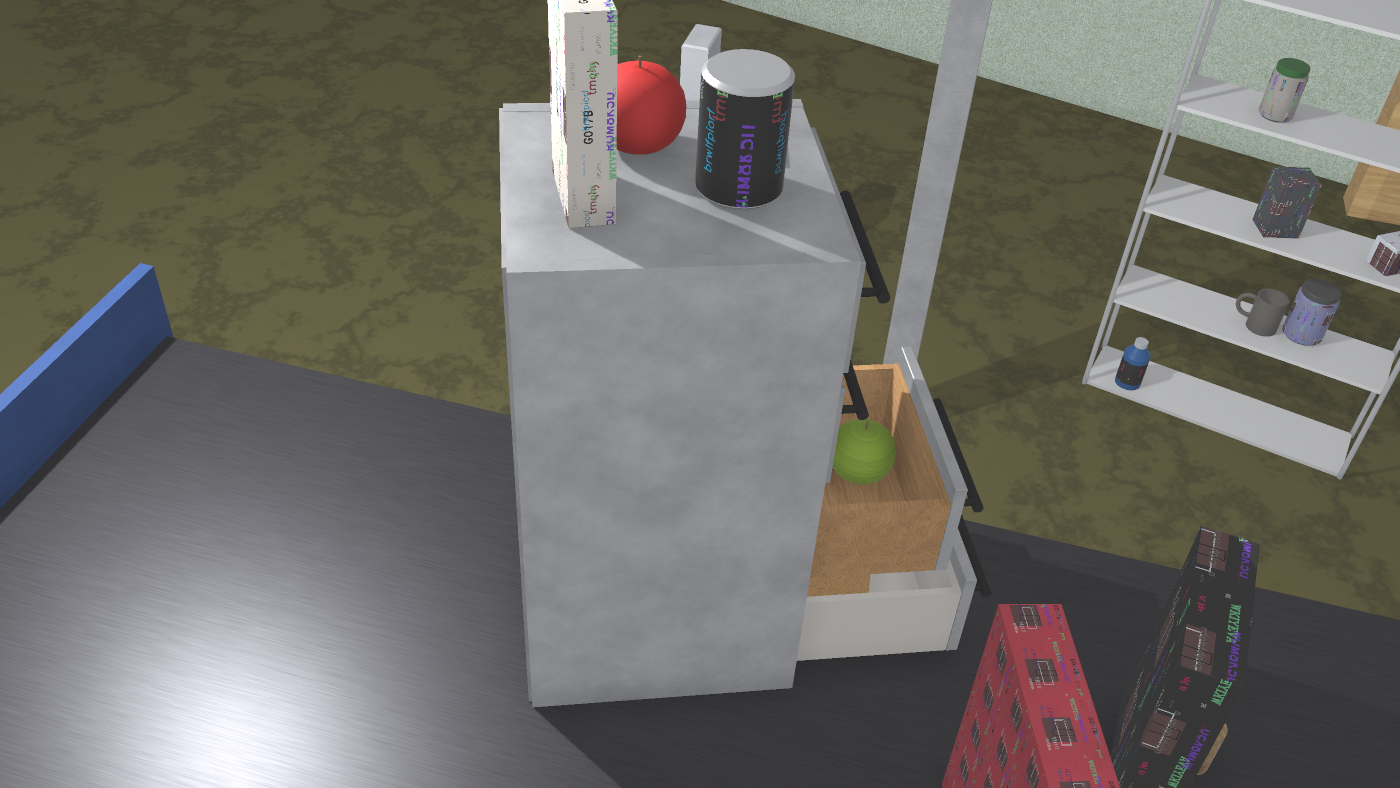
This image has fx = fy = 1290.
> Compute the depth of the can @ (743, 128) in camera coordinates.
1.01 m
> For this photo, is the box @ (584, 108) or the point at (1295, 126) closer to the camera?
the box @ (584, 108)
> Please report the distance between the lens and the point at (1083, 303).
3.38 m
